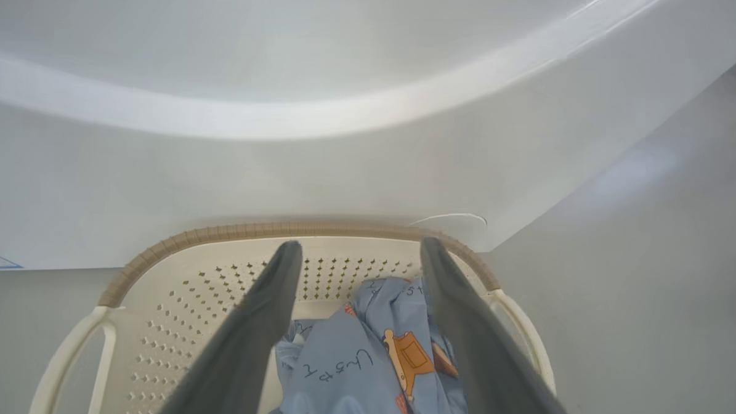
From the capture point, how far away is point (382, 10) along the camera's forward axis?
138mm

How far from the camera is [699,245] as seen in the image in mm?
563

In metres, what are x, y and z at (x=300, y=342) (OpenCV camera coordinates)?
(-0.063, 0.127, 0.287)

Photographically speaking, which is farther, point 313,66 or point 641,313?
point 641,313

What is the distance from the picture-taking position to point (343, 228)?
0.855 feet

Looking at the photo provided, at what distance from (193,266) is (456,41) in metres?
0.247

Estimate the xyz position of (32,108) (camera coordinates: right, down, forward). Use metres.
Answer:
(-0.161, -0.047, 0.134)

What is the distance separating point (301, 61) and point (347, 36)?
0.089ft

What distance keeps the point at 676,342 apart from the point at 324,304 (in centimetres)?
54.0

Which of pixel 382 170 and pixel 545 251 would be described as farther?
pixel 545 251

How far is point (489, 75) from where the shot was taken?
0.168m

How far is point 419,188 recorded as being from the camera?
24.7cm

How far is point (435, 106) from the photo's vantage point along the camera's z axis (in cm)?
17.8

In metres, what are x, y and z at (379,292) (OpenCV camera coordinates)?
(0.011, 0.084, 0.303)

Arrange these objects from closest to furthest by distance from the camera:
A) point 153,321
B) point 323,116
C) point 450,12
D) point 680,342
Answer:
1. point 450,12
2. point 323,116
3. point 153,321
4. point 680,342

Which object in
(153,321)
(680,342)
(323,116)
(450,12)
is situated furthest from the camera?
(680,342)

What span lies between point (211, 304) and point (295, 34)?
26.6 cm

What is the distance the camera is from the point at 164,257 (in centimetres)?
21.6

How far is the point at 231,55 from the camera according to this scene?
0.476ft

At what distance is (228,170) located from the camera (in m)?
0.194

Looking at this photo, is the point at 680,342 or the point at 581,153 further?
the point at 680,342

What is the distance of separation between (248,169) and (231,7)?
0.316 feet

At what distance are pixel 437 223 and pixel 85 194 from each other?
11.36 inches
